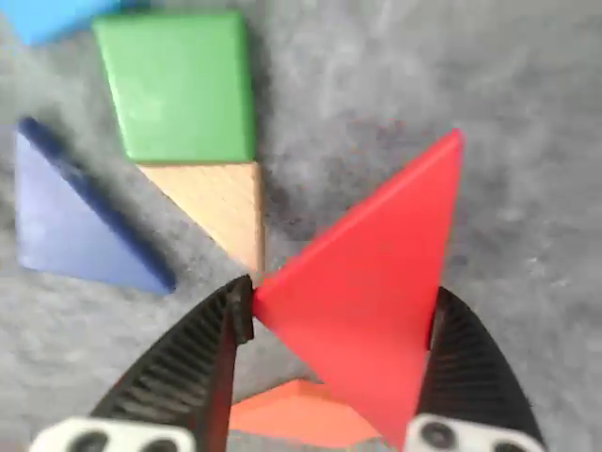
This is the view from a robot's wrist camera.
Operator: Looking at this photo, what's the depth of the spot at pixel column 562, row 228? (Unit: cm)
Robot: About 12.4cm.
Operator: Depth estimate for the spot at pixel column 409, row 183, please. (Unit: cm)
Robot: About 9.7cm.
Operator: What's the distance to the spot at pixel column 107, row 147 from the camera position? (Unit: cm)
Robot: About 12.4cm.
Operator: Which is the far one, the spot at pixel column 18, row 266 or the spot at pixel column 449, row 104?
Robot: The spot at pixel column 18, row 266.
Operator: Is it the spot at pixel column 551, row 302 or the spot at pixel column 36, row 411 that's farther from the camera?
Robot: The spot at pixel column 36, row 411.
